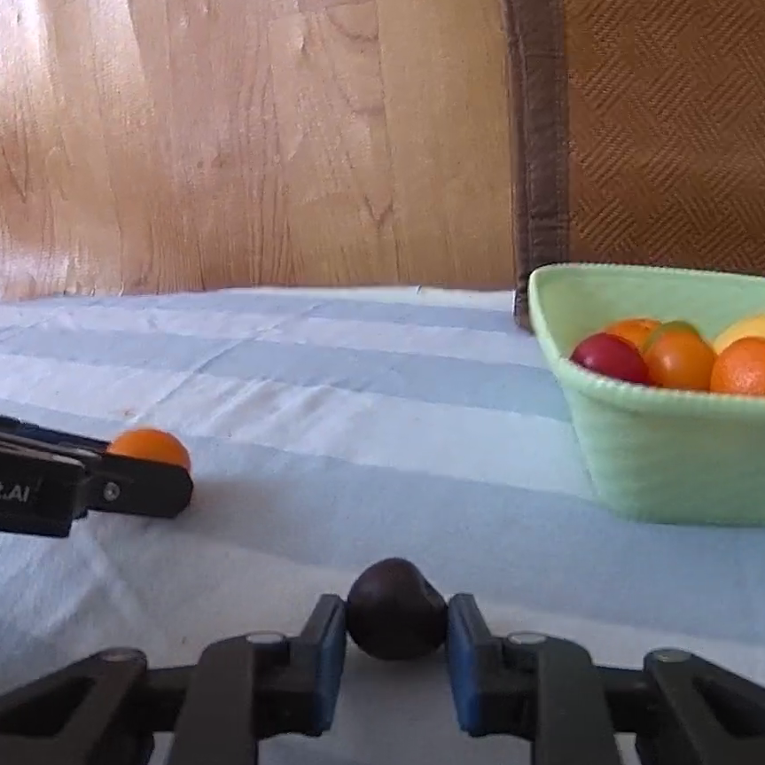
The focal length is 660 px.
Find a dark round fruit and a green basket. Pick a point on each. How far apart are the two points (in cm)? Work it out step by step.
Dark round fruit: pixel (393, 611), depth ≈ 13.5 cm
Green basket: pixel (762, 469), depth ≈ 18.6 cm
Difference across the image ≈ 12.0 cm
Depth difference = 18.6 - 13.5 = 5.1 cm
Straight-line distance = √(difference across the image² + depth difference²) = √(12.0² + 5.1²) = 13.0 cm
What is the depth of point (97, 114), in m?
0.498
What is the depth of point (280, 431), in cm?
28.6
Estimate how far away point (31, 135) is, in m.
0.529
